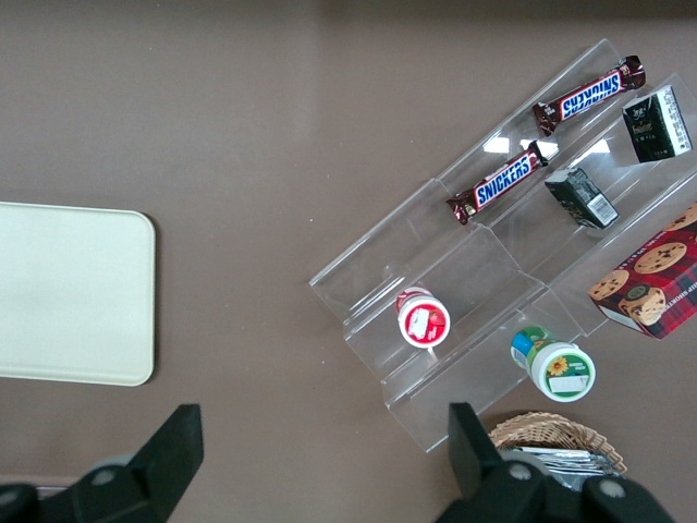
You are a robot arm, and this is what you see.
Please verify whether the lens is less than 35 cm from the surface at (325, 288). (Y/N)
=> N
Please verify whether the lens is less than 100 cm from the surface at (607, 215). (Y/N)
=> Y
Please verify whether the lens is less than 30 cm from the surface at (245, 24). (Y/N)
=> N
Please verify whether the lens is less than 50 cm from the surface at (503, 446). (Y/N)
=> N
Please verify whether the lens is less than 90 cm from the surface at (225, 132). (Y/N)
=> Y
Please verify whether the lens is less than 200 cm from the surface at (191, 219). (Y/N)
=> Y
